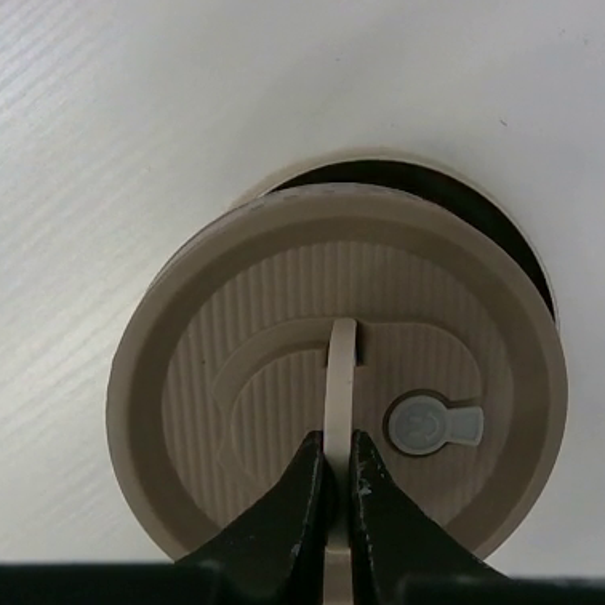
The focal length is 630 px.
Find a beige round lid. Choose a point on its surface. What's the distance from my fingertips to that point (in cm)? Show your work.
Where the fingertips would meet: pixel (337, 439), depth ≈ 14.9 cm
Beige round lid: pixel (216, 388), depth ≈ 15.0 cm
Forward = object depth - fingertip depth = 15.0 - 14.9 = 0.1 cm
Right of the fingertips ≈ -2.9 cm
Down from the fingertips ≈ -1.2 cm
Straight-line distance = √(forward² + right² + down²) = √(0.1² + (-2.9)² + (-1.2)²) = 3.1 cm
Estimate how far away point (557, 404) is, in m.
0.156
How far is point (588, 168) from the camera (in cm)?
22.5
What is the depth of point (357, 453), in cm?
12.4
